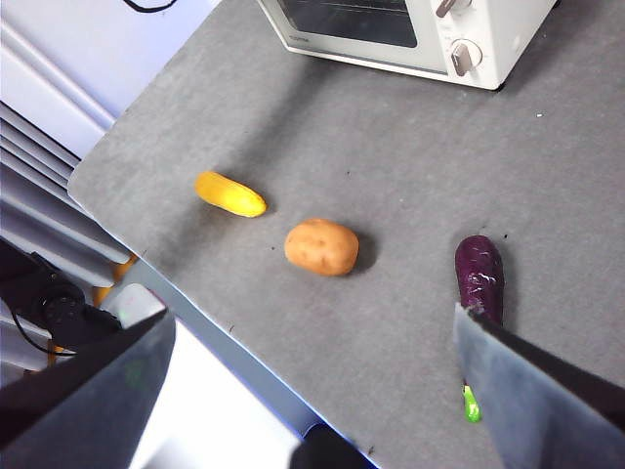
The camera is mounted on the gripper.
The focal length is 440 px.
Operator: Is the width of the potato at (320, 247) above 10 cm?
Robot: Nope
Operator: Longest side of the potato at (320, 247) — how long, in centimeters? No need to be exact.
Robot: 8 cm
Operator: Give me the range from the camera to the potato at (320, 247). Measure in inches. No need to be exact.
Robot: 19 in
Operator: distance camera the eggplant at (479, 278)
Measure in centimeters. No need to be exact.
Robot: 40 cm
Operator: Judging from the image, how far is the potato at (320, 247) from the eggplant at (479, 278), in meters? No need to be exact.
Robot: 0.16 m
